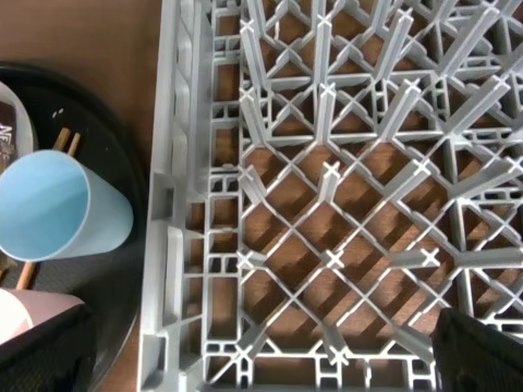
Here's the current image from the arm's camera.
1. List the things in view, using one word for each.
Rack, cup, tray, sticks, table, gripper
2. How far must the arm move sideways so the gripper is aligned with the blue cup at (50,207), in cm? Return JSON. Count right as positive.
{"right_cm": -17.6}
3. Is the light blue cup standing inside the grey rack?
No, the light blue cup is outside the rack, on the dark tray to its left.
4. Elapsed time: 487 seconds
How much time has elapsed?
487 seconds
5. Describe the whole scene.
A grey plastic rack with a crisscross base and upright prongs sits on a brown wooden surface. To its left is a round dark tray holding a light blue cup, part of a pale pink item and some thin brown sticks. Dark gripper fingers show at the bottom corners.
